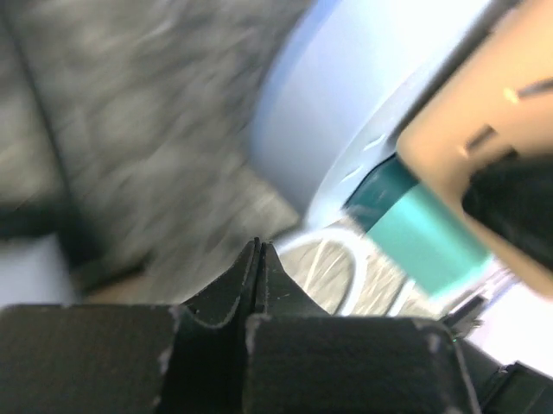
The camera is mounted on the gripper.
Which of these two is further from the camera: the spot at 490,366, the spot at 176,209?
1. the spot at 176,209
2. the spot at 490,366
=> 2
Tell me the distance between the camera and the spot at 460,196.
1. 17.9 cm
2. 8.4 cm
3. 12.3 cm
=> 2
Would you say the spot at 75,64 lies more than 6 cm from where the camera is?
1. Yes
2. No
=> 1
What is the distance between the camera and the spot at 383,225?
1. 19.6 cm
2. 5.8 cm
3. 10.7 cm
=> 3
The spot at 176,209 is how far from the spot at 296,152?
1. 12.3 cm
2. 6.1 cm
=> 2
